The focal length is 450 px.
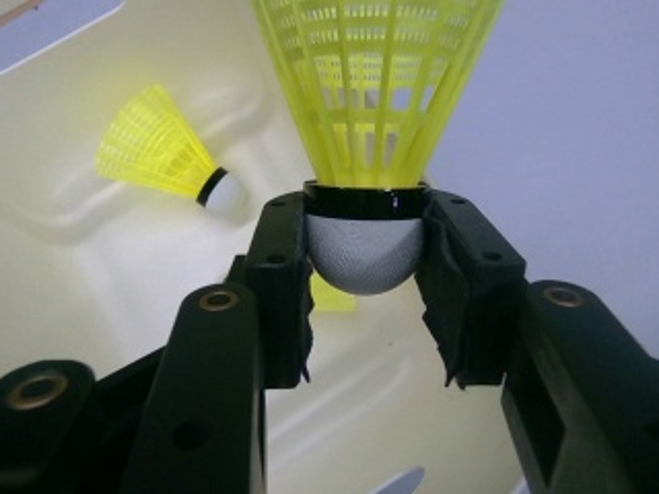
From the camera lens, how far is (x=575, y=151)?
0.954 feet

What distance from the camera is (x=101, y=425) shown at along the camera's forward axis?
6.3 cm

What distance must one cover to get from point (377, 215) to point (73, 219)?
259 millimetres

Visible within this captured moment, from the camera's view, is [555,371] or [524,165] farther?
[524,165]

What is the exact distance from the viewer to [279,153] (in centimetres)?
29.2

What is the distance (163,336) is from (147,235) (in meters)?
0.065

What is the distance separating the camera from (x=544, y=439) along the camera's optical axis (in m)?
0.070

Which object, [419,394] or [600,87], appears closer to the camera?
[419,394]

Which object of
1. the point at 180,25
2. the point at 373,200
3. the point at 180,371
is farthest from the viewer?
the point at 180,25

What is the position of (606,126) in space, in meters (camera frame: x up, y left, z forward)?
(0.080, -0.184, 0.293)

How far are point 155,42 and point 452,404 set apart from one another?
266 millimetres

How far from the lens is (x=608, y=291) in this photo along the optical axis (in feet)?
0.898

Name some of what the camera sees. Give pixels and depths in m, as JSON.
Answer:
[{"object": "bin", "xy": [21, 309], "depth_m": 0.281}]

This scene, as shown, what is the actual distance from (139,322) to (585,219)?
0.289 metres

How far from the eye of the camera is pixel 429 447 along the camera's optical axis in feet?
0.841

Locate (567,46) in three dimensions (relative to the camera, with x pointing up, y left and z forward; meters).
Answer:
(0.139, -0.164, 0.305)

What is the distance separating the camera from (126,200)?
291mm

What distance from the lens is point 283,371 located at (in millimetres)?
86
